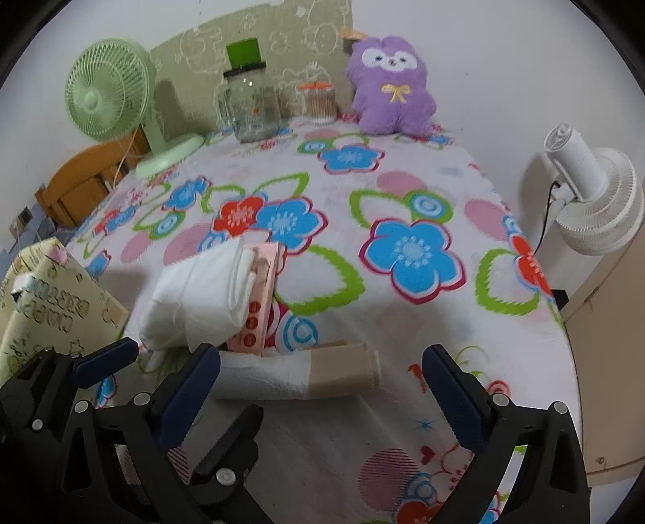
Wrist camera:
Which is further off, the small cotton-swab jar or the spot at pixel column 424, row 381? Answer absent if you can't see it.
the small cotton-swab jar
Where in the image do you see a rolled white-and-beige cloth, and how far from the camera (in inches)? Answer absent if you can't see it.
column 298, row 373, 4.5 inches
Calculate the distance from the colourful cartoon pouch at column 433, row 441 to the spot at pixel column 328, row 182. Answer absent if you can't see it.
absent
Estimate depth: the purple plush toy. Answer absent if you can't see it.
approx. 11.0 inches
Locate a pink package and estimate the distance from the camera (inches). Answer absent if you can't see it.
column 262, row 302, 6.0 inches
